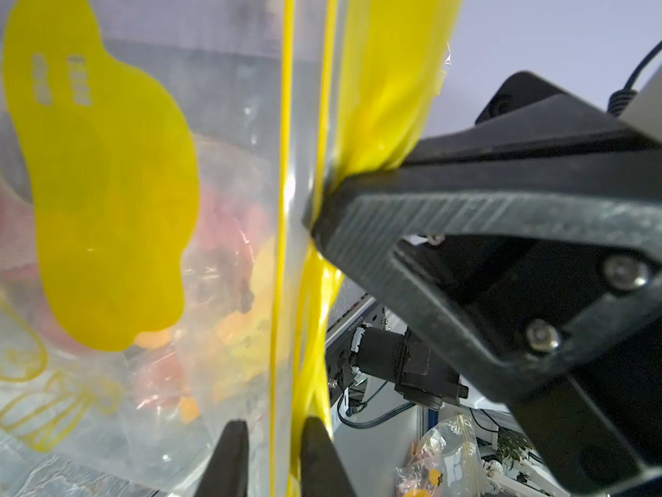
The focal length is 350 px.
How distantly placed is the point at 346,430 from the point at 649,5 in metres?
0.69

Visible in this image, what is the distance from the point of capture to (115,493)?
0.22 m

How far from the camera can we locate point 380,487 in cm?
67.9

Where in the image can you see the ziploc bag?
(112, 188)

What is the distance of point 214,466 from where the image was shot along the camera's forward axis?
0.07 m

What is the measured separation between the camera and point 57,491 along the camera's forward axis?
0.612 feet

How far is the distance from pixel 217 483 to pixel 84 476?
8.00 inches

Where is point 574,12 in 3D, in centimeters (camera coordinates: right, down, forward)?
(35.0, -32.7, 59.0)

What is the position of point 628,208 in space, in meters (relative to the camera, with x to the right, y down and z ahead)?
(0.049, -0.007, 0.070)

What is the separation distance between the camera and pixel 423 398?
0.45 metres

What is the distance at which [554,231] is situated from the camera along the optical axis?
0.245 ft

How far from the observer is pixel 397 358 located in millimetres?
473

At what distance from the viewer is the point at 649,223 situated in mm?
70
